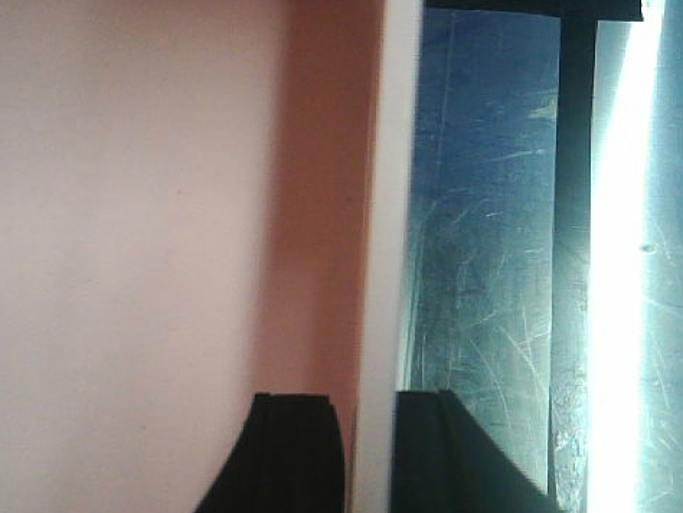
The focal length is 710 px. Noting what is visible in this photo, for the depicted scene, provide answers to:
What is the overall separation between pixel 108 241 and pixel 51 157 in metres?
0.028

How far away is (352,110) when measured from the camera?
204 mm

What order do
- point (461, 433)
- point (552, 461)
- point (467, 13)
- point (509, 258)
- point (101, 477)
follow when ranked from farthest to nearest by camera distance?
point (467, 13), point (509, 258), point (552, 461), point (101, 477), point (461, 433)

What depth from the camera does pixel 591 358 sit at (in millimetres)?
301

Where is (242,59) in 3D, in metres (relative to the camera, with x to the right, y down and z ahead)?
(-0.027, -0.055, 0.200)

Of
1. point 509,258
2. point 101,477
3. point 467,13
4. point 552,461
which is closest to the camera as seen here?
point 101,477

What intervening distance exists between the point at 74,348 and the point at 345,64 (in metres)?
0.109

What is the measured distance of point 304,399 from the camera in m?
0.102

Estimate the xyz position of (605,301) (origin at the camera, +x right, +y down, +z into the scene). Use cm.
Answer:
(11.5, 2.0, 30.9)

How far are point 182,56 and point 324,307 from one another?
0.080 metres

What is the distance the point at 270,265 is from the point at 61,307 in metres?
0.057

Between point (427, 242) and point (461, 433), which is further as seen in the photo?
point (427, 242)

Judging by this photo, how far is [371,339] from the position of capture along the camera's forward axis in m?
0.101

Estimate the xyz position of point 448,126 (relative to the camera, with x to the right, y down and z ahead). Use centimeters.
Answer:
(5.2, -6.4, 34.6)

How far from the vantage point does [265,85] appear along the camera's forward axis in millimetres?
200

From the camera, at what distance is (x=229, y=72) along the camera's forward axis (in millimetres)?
199

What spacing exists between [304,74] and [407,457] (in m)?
0.138

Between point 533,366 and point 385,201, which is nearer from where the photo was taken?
point 385,201

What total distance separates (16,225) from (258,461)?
13.7cm

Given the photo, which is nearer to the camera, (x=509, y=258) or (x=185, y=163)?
(x=185, y=163)

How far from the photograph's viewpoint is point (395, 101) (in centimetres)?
10.5

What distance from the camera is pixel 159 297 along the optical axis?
0.193 meters

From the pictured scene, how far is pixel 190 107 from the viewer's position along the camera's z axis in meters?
0.198
